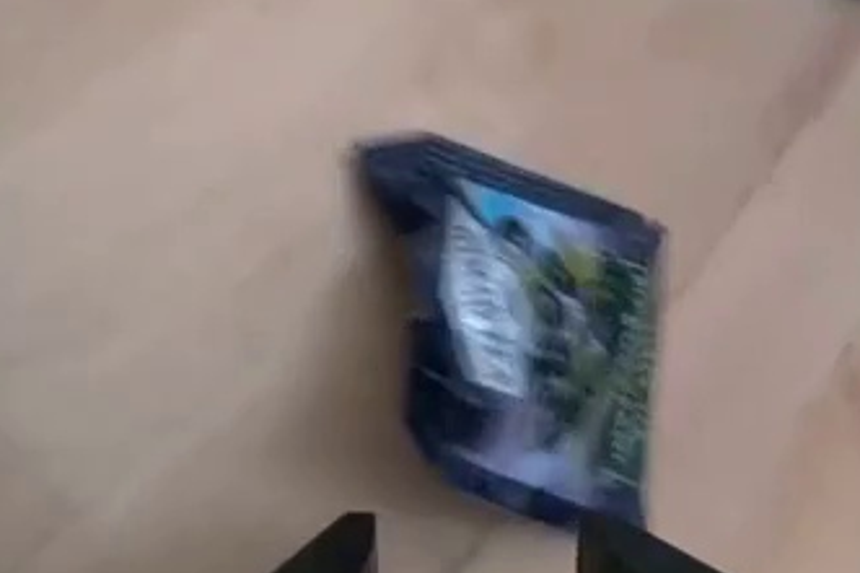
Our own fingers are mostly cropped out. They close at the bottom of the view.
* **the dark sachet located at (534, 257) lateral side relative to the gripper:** right
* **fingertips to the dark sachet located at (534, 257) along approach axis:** 0.038 m
